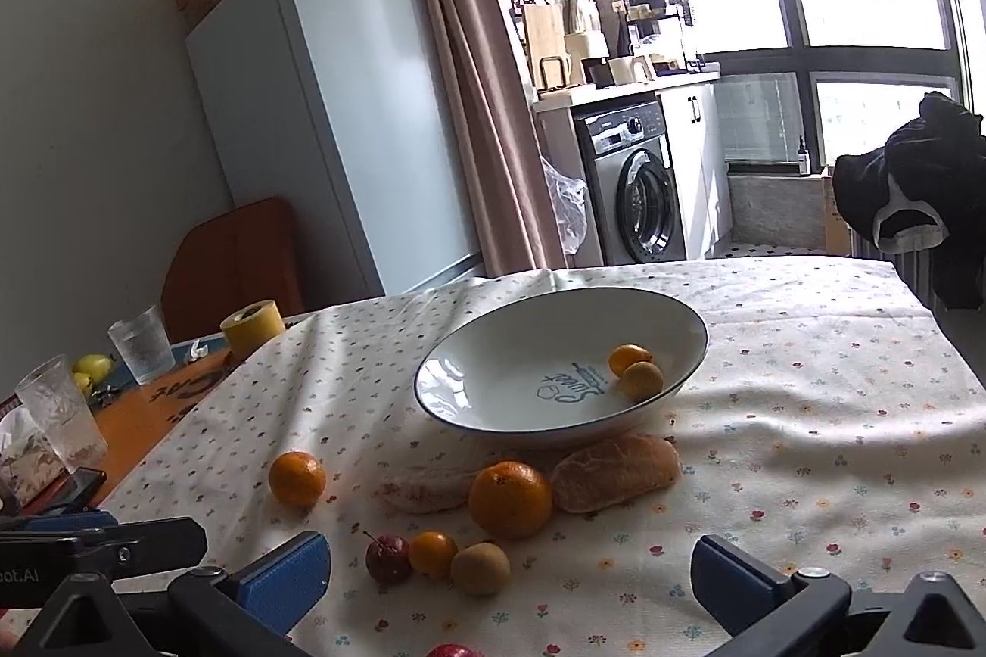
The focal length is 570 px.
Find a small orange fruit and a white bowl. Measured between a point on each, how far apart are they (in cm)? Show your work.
Small orange fruit: at (511, 495), depth: about 28.4 cm
White bowl: at (523, 375), depth: about 43.5 cm
Difference across the image: about 6.8 cm
Depth difference = 43.5 - 28.4 = 15.1 cm
Distance = sqrt(difference across the image^2 + depth difference^2) = sqrt(6.8^2 + 15.1^2) = 16.6 cm
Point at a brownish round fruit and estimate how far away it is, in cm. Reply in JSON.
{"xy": [481, 570], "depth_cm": 25.9}
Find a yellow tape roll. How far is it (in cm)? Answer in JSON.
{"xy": [250, 327], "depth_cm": 65.2}
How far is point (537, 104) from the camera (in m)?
1.555
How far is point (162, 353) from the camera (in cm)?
72.8
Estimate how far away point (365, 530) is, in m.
0.329
